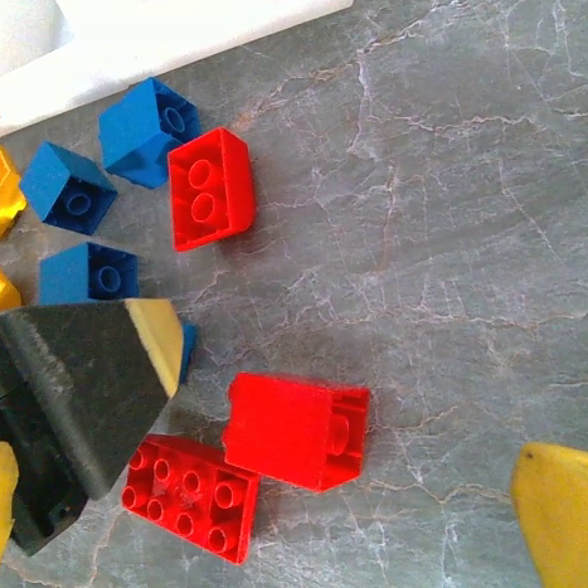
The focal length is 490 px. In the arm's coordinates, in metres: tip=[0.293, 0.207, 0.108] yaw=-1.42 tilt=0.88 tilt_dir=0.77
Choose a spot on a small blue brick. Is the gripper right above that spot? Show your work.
Small blue brick: pixel (152, 121)
Where the gripper would land: (419, 433)
Offset right in the image ≈ -0.099 m
Offset up in the image ≈ 0.133 m
Image right, in the arm's axes = (cos(yaw), sin(yaw)) = (cos(-1.42), sin(-1.42)) = (0.150, -0.989)
Image up, in the arm's axes = (-sin(yaw), cos(yaw)) = (0.989, 0.150)
Move = offset right * image right + offset up * image up = -0.099 * (0.150, -0.989) + 0.133 * (0.989, 0.150) = (0.117, 0.118) m
New position = tip + move = (0.293, 0.207) + (0.117, 0.118) = (0.410, 0.325) m
Length of the move = sqrt(0.117^2 + 0.118^2) = 0.166 m
Lined up (within 0.02 m)? 0.166 >= 0.02, so no
